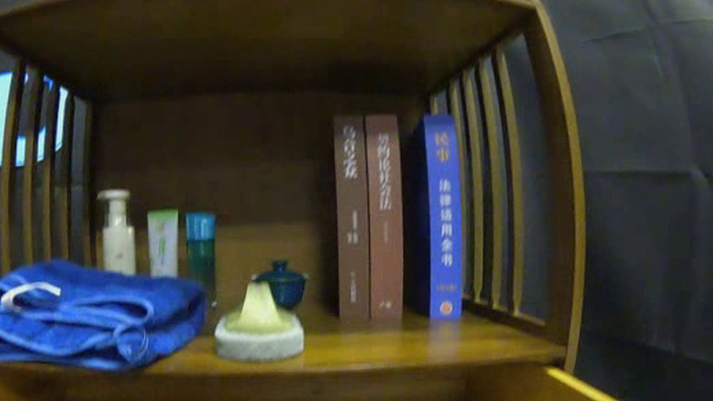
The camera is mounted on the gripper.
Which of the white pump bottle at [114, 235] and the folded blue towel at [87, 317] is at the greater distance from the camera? I think the white pump bottle.
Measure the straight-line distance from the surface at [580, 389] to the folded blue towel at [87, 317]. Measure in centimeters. Straight line: 39.3cm.
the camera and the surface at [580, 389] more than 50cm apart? no
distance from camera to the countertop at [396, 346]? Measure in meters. Roughly 0.369m.
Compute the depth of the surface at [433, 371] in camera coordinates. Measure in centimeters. About 31.6cm.
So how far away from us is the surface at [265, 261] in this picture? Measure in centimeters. 64.4cm or so.
